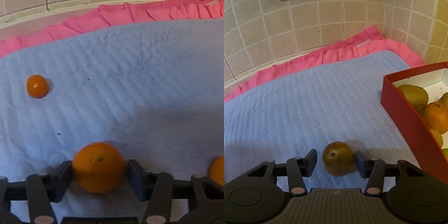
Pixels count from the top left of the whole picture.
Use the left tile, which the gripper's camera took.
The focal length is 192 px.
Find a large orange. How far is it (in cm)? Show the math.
Position in the image: (98, 166)
Edges: (75, 178), (123, 157)
Apparent size = sqrt((123 - 75)^2 + (178 - 157)^2) = 52 px
Actual size ≈ 4.0 cm
Distance from the camera = focal length * actual size / apparent size = 192 * 4.0 / 52 = 14.8 cm
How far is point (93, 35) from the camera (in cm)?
27.5
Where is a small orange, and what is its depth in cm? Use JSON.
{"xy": [37, 86], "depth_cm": 19.5}
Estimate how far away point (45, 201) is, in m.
0.072
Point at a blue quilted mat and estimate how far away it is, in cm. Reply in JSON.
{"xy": [124, 73], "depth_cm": 23.4}
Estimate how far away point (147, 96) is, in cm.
21.6
